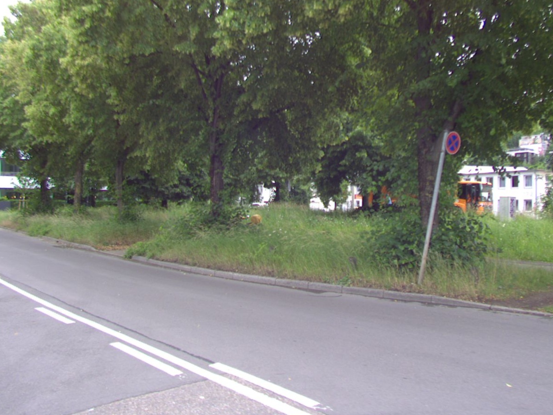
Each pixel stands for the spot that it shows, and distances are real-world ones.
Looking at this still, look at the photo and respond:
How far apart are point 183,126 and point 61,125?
9714 millimetres

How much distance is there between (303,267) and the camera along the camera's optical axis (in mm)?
10444

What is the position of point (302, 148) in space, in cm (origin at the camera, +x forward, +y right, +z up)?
(1812, 103, 224)

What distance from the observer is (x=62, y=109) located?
822 inches

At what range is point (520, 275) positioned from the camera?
851 cm

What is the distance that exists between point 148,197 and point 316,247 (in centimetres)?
3299

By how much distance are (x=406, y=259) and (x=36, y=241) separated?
22864 mm

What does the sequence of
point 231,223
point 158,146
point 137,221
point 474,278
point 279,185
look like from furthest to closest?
point 279,185, point 137,221, point 158,146, point 231,223, point 474,278

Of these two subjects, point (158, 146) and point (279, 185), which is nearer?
point (158, 146)

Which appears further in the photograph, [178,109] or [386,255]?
[178,109]

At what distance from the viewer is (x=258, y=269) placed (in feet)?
37.0

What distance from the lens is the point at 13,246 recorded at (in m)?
22.7

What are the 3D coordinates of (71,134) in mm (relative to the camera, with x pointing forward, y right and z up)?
(23459, -10278, 3562)

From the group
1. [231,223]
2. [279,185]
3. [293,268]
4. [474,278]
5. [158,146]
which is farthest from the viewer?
[279,185]

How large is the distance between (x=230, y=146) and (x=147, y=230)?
25.7 feet

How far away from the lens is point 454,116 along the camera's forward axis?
9845 millimetres

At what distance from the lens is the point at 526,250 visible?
14.5m

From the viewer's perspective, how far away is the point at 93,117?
64.2 ft

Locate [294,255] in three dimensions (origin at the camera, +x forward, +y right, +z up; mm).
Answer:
(10964, 437, -1082)

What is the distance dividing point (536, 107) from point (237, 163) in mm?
8910

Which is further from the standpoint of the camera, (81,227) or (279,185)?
(279,185)

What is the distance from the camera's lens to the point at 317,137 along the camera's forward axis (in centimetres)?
1710

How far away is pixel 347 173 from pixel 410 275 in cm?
1973
